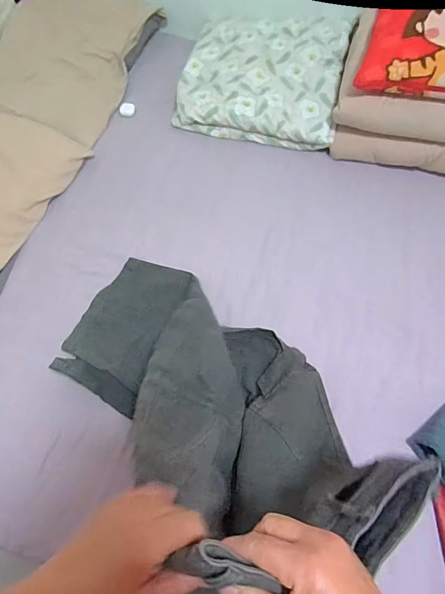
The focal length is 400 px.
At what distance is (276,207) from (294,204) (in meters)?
0.05

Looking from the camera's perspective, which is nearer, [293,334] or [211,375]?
[211,375]

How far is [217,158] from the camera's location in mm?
1166

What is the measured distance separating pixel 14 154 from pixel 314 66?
0.84m

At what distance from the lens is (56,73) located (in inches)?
45.28

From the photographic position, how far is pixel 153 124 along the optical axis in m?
1.18

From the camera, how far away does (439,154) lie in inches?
39.95

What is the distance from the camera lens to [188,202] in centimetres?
107.2

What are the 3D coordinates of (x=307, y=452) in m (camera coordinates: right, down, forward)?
(0.134, 0.245, 0.632)

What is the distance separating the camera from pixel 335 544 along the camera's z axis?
0.932 feet

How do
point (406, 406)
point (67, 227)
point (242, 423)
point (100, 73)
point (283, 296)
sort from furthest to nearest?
point (100, 73) > point (67, 227) > point (283, 296) > point (406, 406) > point (242, 423)

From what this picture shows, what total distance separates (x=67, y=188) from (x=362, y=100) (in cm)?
76.3

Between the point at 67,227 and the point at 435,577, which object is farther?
the point at 67,227

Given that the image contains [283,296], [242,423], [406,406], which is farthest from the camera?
[283,296]

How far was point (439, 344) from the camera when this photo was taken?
842 mm

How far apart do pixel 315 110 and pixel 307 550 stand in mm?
1065

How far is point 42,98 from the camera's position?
1118 mm

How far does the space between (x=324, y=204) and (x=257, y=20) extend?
0.63 meters

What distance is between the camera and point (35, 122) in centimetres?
108.1

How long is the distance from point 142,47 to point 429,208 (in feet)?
3.25

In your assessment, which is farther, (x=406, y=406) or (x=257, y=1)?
(x=257, y=1)

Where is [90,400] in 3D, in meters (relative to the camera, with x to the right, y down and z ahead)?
(-0.271, 0.211, 0.820)

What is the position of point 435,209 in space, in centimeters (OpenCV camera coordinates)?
(54.0, -22.1, 101.0)
